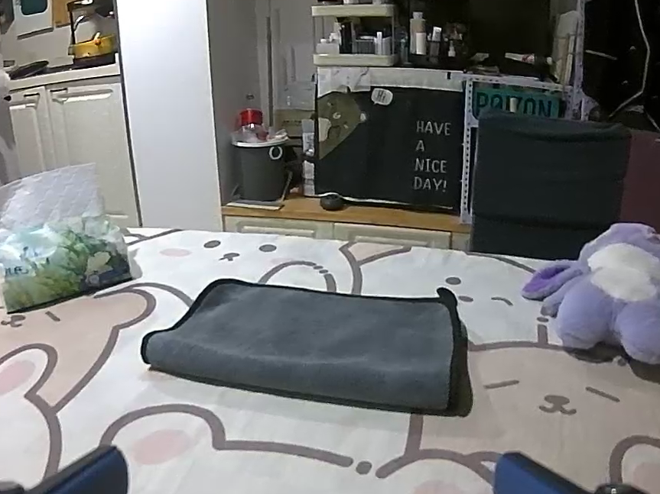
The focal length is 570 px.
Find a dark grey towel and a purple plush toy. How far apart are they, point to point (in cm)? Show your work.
Dark grey towel: at (264, 337), depth ≈ 57.8 cm
Purple plush toy: at (629, 285), depth ≈ 53.8 cm
Difference in the image plane ≈ 38.9 cm
Depth difference = 57.8 - 53.8 = 4.0 cm
Distance = sqrt(difference in the image plane^2 + depth difference^2) = sqrt(38.9^2 + 4.0^2) = 39.1 cm
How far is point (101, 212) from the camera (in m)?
0.713
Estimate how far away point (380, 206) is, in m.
2.375
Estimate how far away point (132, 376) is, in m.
0.543
